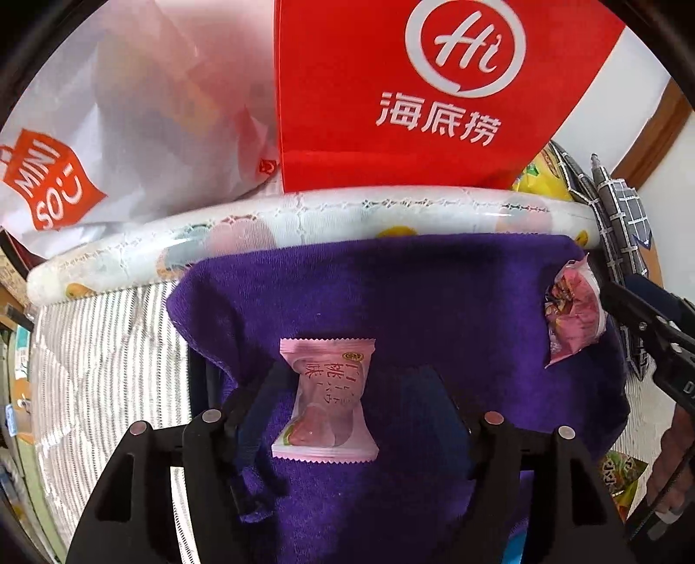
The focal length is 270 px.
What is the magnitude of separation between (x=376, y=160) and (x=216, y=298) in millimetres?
148

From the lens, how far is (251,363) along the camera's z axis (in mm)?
144

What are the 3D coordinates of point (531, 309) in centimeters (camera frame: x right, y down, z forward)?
(15.2, 1.2, 19.2)

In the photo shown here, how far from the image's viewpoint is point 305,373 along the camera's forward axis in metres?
0.133

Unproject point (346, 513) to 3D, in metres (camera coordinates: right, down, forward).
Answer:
(-0.004, 0.128, 0.118)

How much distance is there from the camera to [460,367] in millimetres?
165

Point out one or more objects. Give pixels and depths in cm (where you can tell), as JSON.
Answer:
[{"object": "white Miniso bag", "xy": [108, 130]}, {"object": "light pink peach snack packet", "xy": [328, 398], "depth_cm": 12.8}, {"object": "purple towel", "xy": [434, 295], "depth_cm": 18.1}]

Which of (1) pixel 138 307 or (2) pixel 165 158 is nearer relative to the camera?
(2) pixel 165 158

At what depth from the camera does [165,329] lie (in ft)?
0.502

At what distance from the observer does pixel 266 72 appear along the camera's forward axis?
6.90 inches

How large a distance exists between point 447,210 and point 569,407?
0.198 metres

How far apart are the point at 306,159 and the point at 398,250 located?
95mm

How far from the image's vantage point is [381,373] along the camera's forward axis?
0.516 feet

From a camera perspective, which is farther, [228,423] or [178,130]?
[178,130]

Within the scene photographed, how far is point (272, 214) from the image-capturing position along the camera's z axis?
5.73 inches

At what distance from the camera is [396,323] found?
0.560 feet

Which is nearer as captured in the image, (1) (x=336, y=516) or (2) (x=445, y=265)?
(1) (x=336, y=516)

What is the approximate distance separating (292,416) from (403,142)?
0.629ft
